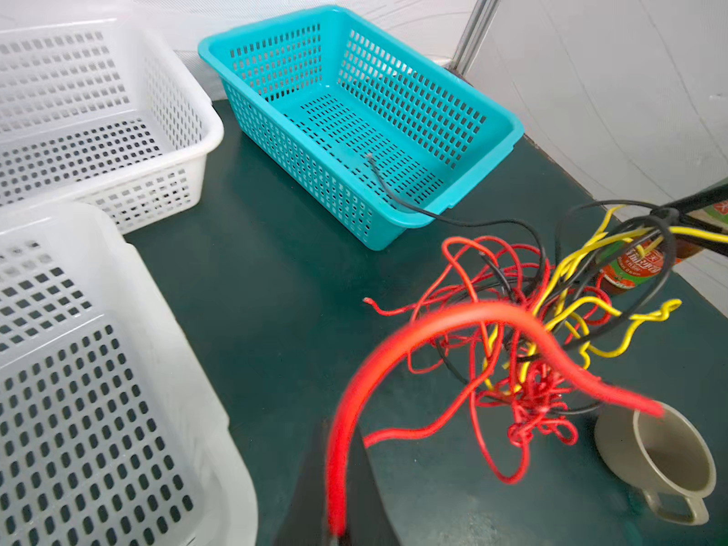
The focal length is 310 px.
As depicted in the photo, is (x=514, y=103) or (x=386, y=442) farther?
(x=514, y=103)

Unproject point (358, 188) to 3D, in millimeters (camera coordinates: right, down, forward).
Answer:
(-7, -74, 282)

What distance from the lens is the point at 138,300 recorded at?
185 mm

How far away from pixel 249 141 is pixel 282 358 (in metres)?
0.30

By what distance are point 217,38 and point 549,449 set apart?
55.8cm

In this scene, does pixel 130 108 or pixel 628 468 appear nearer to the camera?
pixel 628 468

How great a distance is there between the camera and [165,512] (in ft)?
0.70

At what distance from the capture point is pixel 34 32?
0.952 feet

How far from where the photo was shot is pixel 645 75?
0.49 metres

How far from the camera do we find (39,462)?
8.09 inches

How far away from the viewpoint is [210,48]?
13.60 inches

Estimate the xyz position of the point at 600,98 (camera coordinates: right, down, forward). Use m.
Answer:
(0.381, -0.267, 0.537)

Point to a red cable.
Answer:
(442, 316)

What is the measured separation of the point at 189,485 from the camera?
225 mm

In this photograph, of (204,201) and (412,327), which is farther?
(204,201)

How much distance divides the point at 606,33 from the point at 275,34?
1.659 feet

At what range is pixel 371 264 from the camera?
37.3 cm

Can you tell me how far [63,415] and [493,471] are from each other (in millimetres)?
366
